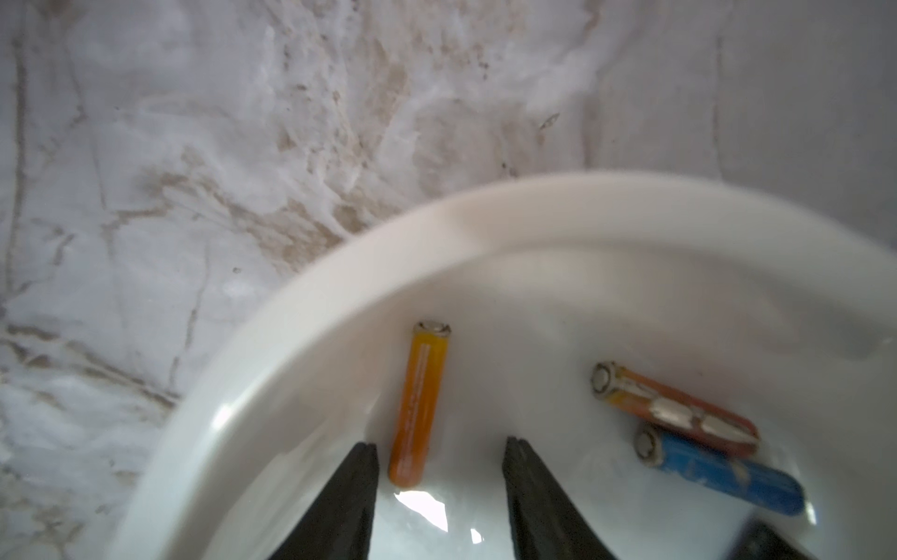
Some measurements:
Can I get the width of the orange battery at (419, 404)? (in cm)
The orange battery at (419, 404) measures 1.0 centimetres across.
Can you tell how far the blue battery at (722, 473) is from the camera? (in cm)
Relative to the camera, the blue battery at (722, 473) sits at a depth of 8.3 centimetres.
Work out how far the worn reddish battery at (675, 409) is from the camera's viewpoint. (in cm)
The estimated depth of the worn reddish battery at (675, 409) from the camera is 8.5 centimetres.
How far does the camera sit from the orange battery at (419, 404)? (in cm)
Relative to the camera, the orange battery at (419, 404) sits at a depth of 9.2 centimetres.
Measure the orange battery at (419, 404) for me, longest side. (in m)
Physically, the orange battery at (419, 404) is about 0.048 metres in length.
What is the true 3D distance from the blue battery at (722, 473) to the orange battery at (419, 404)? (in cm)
The blue battery at (722, 473) and the orange battery at (419, 404) are 8.3 centimetres apart.
